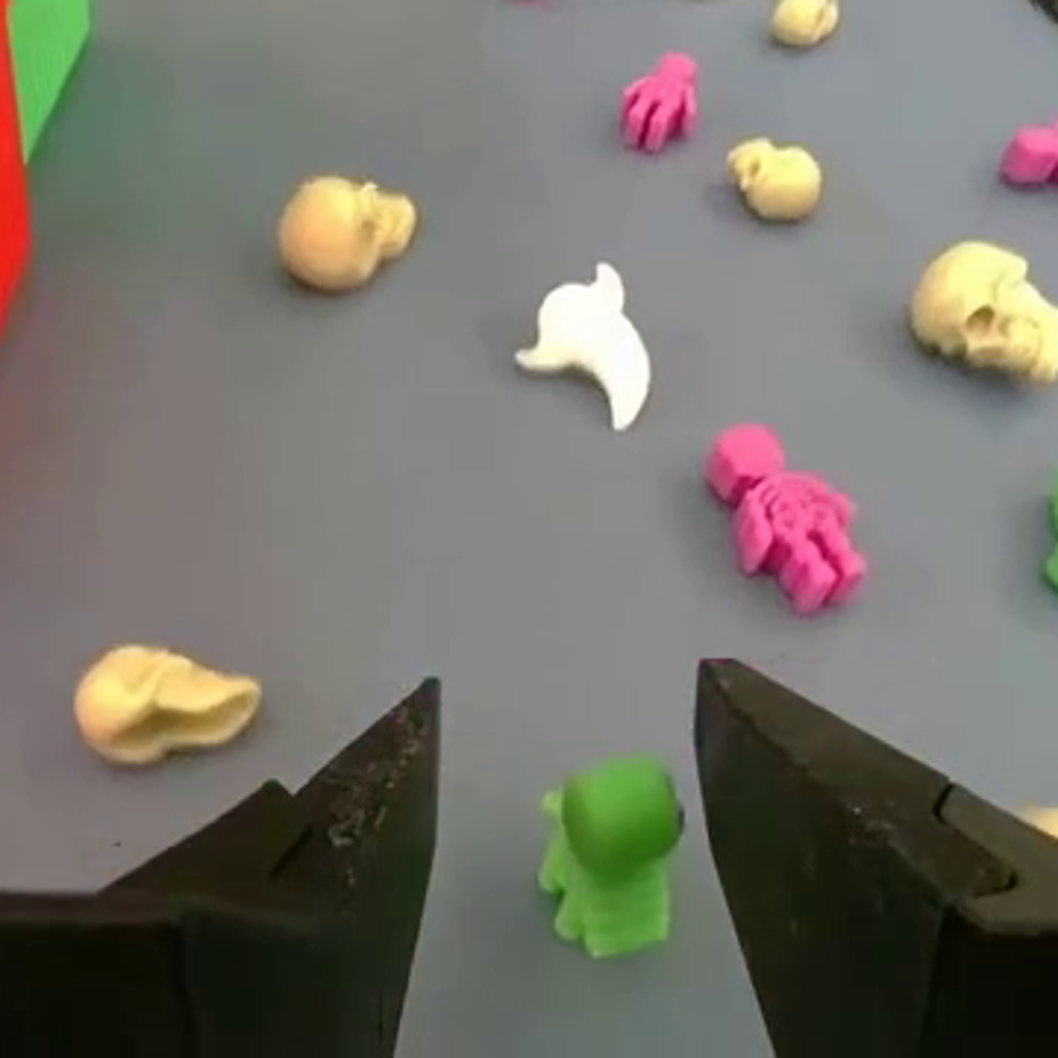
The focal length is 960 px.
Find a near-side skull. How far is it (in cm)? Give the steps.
Location: (988, 321)
Opposite edges: (975, 366), (1012, 254)
Apparent span = √((1012 − 975)² + (366 − 254)²) = 118 px
Physical span ≈ 2.3 cm
Depth = focal length × physical span ÷ apparent span = 960 × 2.3 ÷ 118 = 18.7 cm
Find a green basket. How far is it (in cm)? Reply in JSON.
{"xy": [42, 57], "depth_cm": 23.3}
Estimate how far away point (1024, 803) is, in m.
0.138
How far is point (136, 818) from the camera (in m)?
0.133
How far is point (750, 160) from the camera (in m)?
0.229
